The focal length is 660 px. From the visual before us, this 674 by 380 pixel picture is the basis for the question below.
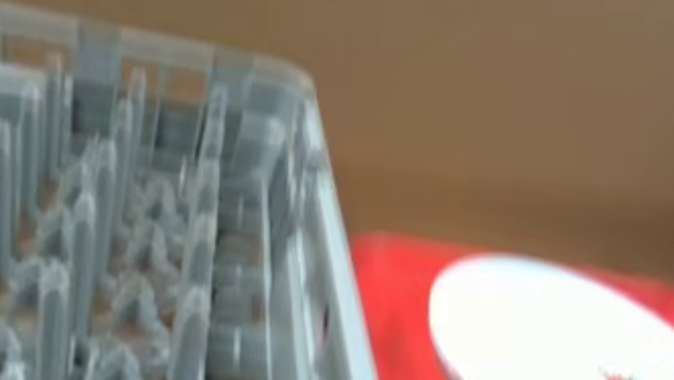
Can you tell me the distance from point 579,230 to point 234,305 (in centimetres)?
38.0

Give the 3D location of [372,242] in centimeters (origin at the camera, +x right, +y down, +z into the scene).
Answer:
(2.3, 3.8, 46.9)

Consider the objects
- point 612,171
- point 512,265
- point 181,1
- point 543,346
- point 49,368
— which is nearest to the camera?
point 49,368

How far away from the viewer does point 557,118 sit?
0.686 metres

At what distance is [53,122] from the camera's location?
0.429 m

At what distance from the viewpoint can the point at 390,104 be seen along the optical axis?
64.8 centimetres

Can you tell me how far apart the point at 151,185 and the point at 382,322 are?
17.9 cm

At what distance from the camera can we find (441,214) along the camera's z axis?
22.35 inches

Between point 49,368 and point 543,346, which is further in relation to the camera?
point 543,346

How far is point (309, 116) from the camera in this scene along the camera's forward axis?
404 mm

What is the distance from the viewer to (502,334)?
1.397ft

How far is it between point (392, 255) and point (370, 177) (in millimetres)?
132

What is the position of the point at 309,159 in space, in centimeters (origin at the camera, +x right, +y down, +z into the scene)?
(-1.6, -1.6, 36.0)

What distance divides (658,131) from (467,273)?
36.8cm

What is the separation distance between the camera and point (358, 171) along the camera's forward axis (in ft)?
1.961

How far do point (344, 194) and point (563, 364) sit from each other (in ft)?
0.707

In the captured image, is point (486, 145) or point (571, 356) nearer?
point (571, 356)

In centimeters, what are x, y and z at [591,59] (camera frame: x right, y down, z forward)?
(23.5, -12.0, 66.0)

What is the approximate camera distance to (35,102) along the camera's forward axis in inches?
16.26

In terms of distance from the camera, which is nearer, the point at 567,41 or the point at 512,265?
the point at 512,265

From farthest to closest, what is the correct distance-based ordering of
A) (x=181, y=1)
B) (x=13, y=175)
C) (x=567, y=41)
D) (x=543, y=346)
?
(x=567, y=41), (x=181, y=1), (x=543, y=346), (x=13, y=175)

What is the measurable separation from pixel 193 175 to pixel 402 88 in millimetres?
252

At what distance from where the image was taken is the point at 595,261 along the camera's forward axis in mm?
568
